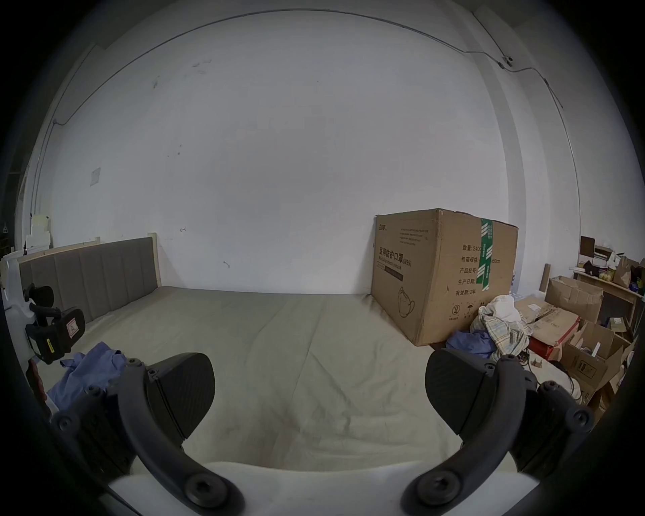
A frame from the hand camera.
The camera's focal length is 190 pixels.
Question: Camera-to-surface at <427, 264> range, in millimeters? Format: JSON
Answer: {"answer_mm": 598}

Question: Find the distance between the surface at <334, 143> and the camera. [millimeters] Format: JSON
Answer: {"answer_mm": 1036}

Question: Which is closer to the camera if you compare the surface at <423, 281> and the surface at <249, 322>? Format: JSON
Answer: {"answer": "surface at <423, 281>"}

Question: What's the front-to-back distance from the surface at <271, 338> to the surface at <381, 188>, relative to the camera, in millimeters? Format: JSON
Answer: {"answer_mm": 454}

